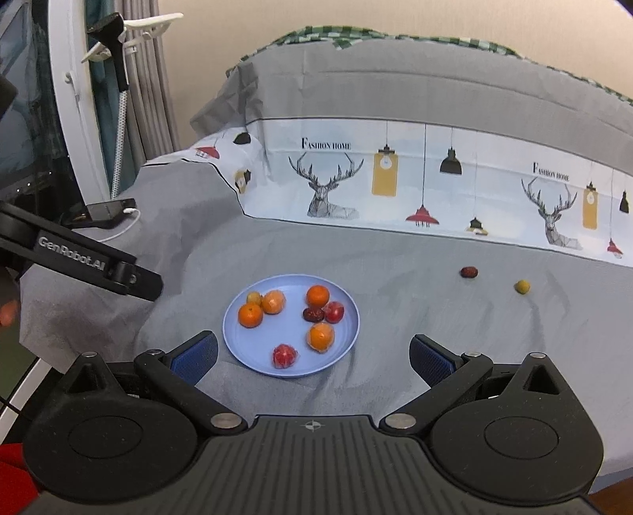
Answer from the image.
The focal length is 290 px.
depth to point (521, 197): 610 millimetres
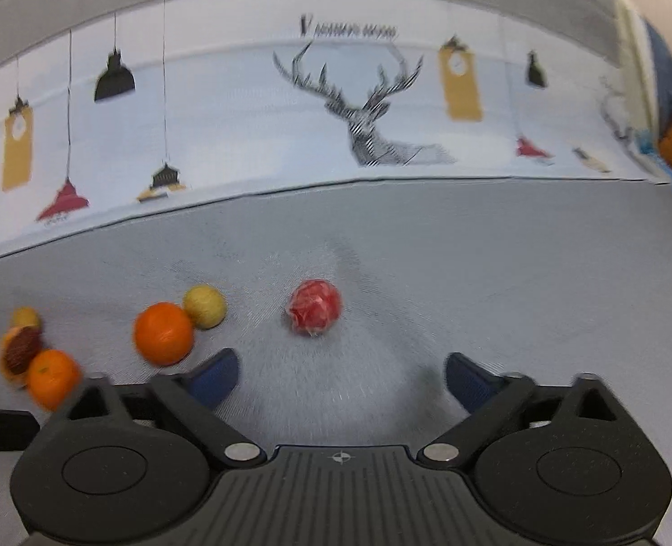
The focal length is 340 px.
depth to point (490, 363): 169 millimetres
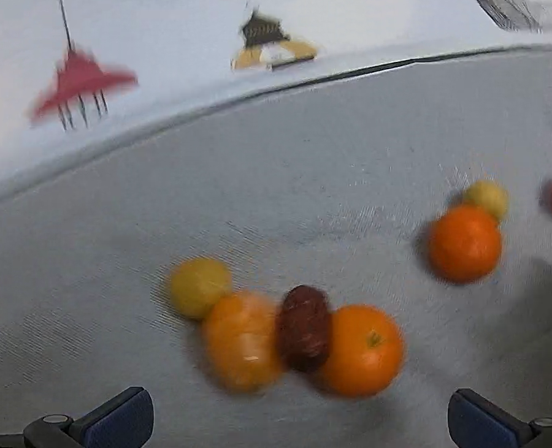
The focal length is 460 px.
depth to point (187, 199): 235 millimetres
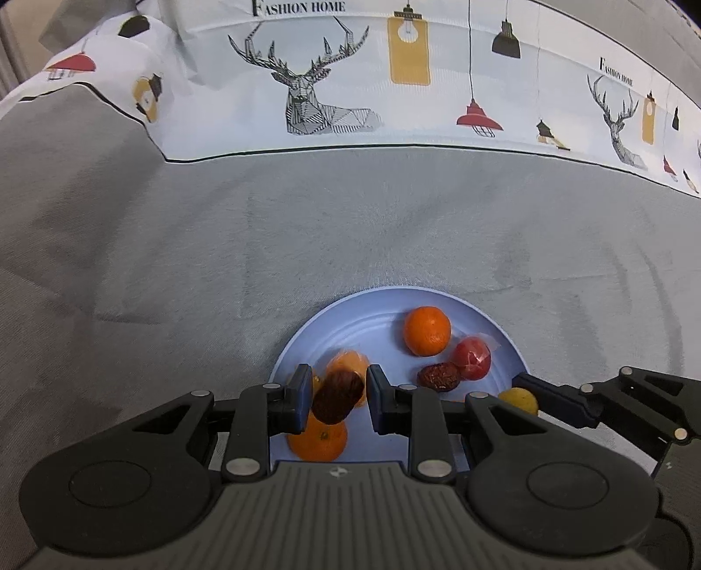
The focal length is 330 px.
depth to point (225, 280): 266 millimetres
